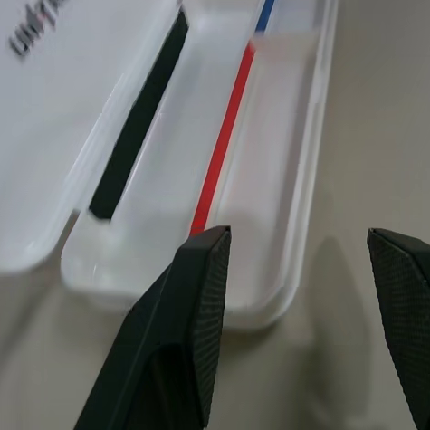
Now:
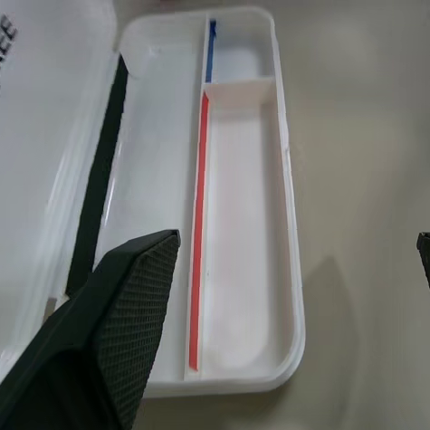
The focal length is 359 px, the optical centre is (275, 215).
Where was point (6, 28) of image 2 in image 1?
out of view
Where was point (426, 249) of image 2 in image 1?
on the gripper
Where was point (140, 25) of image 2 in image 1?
out of view
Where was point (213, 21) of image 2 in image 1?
out of view
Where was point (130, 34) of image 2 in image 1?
out of view
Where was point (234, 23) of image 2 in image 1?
out of view
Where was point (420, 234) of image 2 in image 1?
on the gripper
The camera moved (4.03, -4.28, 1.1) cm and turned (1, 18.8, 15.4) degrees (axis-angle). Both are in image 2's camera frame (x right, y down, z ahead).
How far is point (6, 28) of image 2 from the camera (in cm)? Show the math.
Same point in image 1: out of view, so can't triangulate
Depth by eye ≈ 13.2 cm
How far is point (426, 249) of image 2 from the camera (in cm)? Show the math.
Same point in image 1: it moves with the camera, so can't triangulate
Depth by eye ≈ 9.8 cm
